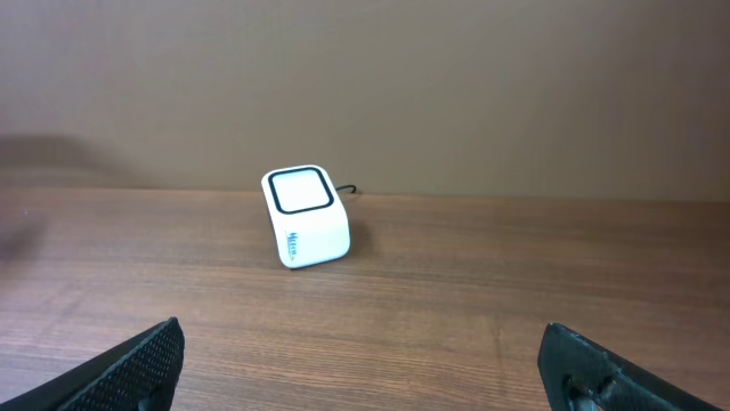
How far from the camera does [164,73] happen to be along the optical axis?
60.3cm

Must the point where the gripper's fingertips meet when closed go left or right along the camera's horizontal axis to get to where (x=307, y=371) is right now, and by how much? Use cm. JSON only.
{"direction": "left", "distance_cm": 4.6}

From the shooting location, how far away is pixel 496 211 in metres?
0.564

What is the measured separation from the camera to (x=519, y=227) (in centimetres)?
51.9

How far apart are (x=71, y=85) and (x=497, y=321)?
30.20 inches

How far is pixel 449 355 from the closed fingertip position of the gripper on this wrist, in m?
0.261

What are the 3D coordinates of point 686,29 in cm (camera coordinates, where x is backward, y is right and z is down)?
(-47.0, 41.6, -22.5)

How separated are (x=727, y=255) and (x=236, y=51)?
0.712 meters

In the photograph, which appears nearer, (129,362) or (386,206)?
(129,362)

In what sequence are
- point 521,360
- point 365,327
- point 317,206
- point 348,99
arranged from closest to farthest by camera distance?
point 521,360 < point 365,327 < point 317,206 < point 348,99

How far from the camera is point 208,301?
40.2 centimetres

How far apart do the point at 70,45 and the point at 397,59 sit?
542 mm

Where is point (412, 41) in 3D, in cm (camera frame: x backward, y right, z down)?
(-52.6, 7.3, -23.2)

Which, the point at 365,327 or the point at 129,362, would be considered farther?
the point at 365,327

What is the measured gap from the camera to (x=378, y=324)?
362 mm

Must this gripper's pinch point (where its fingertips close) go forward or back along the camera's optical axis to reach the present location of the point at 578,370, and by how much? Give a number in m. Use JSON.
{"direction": "back", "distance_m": 0.017}

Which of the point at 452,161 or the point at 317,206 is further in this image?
the point at 452,161

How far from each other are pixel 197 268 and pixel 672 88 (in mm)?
676

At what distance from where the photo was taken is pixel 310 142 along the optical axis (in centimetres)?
61.7

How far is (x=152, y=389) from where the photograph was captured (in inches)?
3.23

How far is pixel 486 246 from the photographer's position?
1.575ft

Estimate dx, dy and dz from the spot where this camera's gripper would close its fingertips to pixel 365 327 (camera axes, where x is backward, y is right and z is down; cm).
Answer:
(-26.5, 0.4, 8.4)

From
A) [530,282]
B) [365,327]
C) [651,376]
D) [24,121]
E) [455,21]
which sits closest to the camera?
[651,376]

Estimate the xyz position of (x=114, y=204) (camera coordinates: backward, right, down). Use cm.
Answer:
(-64.6, -43.4, 0.0)

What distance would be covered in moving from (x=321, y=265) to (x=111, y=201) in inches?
18.00

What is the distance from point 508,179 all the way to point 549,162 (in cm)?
6.5

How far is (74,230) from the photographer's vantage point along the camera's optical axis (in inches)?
22.33
